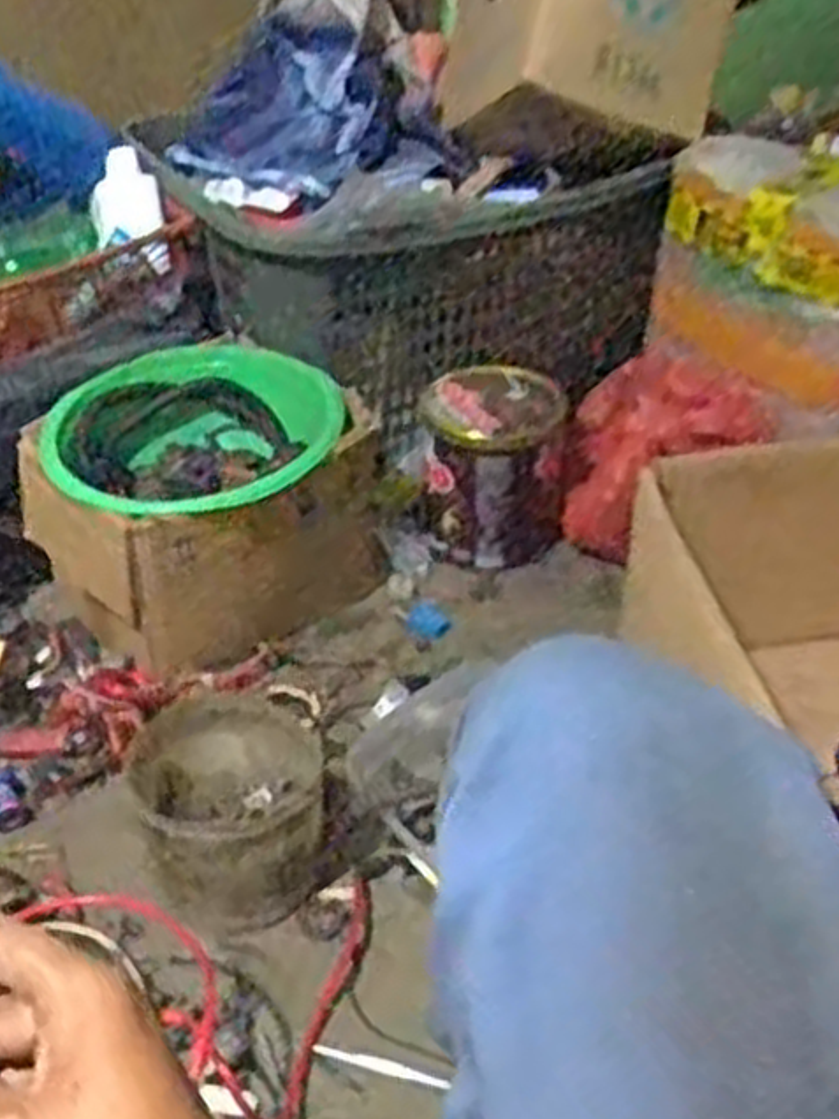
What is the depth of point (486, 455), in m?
1.258
